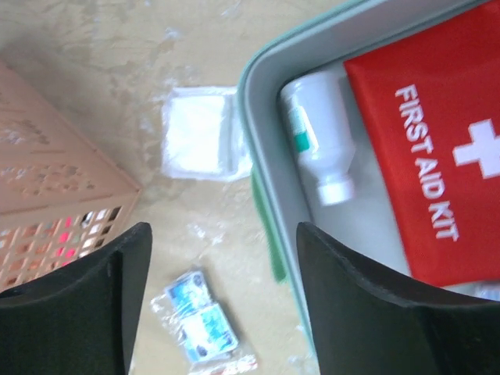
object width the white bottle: 4 cm
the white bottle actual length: 10 cm
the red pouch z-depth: 23 cm
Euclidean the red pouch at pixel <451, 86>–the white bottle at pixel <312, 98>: 9 cm
